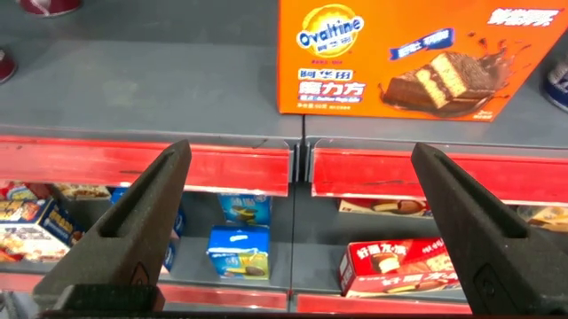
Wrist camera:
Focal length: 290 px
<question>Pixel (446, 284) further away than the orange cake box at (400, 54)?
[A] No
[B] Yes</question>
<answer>[B] Yes</answer>
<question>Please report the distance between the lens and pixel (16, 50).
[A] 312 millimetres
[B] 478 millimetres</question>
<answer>[A] 312 millimetres</answer>
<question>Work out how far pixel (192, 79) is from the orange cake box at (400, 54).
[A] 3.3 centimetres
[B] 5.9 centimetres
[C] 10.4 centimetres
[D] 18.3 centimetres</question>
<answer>[D] 18.3 centimetres</answer>
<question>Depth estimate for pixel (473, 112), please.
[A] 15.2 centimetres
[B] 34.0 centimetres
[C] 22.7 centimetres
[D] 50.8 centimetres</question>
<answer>[C] 22.7 centimetres</answer>
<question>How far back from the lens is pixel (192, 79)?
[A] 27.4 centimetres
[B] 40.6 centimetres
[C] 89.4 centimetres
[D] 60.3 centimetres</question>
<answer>[A] 27.4 centimetres</answer>
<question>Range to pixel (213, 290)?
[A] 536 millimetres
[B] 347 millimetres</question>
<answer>[A] 536 millimetres</answer>
